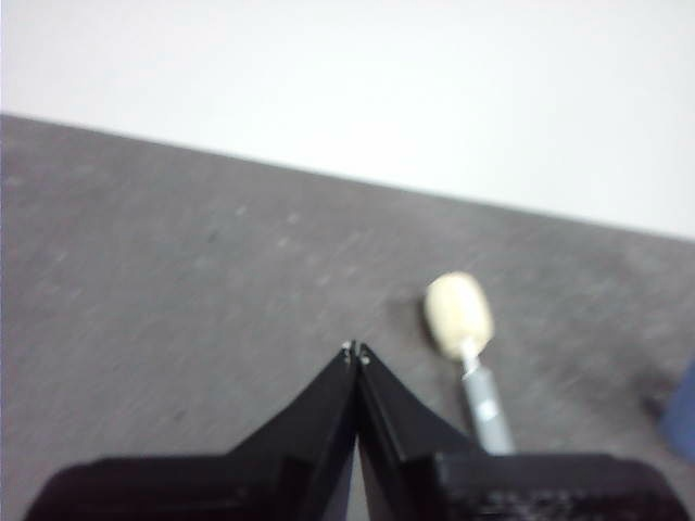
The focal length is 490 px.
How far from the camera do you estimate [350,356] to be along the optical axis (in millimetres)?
122

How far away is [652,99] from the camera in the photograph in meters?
0.803

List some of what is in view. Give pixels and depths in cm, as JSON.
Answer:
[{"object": "cup brush", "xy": [462, 326], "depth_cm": 43.3}]

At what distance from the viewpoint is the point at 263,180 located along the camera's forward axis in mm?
716

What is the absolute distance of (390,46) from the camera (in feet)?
2.314

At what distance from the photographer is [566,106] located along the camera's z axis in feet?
2.591

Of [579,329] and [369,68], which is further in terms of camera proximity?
[369,68]

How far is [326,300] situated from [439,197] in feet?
1.435

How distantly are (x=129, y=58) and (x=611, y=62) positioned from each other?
0.703m

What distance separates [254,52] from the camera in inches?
26.77

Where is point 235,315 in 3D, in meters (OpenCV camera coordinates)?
(-0.103, 0.046, 0.422)

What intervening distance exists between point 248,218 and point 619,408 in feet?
1.433

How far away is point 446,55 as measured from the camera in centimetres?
72.3

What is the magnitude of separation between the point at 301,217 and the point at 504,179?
0.393 m

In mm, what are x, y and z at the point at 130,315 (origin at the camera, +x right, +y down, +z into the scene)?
(-176, 42, 388)

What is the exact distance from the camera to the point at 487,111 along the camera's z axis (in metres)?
0.775

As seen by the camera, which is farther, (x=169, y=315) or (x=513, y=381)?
(x=513, y=381)

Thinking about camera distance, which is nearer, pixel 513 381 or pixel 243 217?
pixel 513 381
